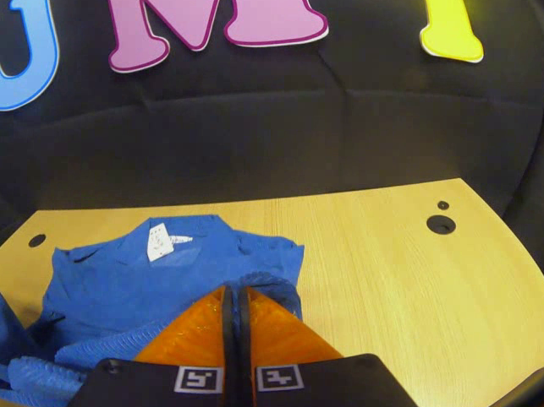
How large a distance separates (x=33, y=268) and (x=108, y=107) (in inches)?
16.57

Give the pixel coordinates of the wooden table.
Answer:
(416, 295)

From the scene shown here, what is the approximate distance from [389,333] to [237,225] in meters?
0.334

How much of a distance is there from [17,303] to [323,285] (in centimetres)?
54.0

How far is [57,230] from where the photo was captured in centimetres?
51.2

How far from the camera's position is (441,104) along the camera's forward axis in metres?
0.401

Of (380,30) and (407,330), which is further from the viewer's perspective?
(380,30)

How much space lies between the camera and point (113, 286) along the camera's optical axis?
35.5cm

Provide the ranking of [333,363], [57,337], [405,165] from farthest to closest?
1. [405,165]
2. [57,337]
3. [333,363]

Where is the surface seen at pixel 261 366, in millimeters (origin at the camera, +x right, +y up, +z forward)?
(-1, -61, 74)

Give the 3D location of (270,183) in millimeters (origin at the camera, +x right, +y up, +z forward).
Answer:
(-3, 44, 530)

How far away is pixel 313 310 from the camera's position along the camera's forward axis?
0.311 m

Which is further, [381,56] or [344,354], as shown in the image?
[381,56]

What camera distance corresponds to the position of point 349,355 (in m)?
0.248

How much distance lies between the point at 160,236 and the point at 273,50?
0.406 meters

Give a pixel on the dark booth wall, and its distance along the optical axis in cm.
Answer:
(230,126), 44.1 cm

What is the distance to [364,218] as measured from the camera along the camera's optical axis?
462mm

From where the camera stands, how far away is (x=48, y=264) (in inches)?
16.05

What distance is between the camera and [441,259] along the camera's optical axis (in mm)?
343
